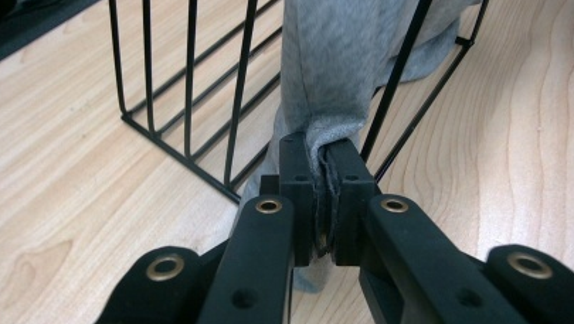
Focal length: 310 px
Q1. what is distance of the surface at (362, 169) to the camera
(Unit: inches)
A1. 3.5 in.

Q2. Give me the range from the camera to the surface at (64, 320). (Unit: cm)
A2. 14.1 cm.

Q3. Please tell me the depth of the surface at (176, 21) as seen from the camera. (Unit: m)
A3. 0.265 m.

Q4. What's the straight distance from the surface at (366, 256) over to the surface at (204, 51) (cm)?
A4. 20.8 cm.

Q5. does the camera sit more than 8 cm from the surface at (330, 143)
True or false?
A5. True.

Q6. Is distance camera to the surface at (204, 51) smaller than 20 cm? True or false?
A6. False.

